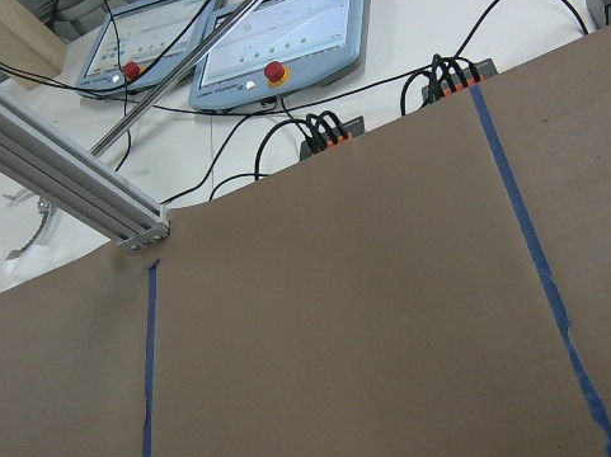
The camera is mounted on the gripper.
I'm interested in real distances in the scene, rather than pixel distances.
The segment joining pixel 456,310 and pixel 541,47 has a length of 388 mm.
The range from the camera to pixel 545,243 is 475 mm.
Relative to the camera, pixel 291,244 sits at a depth of 606 mm.
Seen from the camera, pixel 541,47 lies at a depth of 691 mm.
The distance from the camera to pixel 469,255 is 504 mm.
Seen from the camera, pixel 175,307 lies at a depth of 644 mm.
In camera coordinates, pixel 456,310 has a depth of 487 mm.
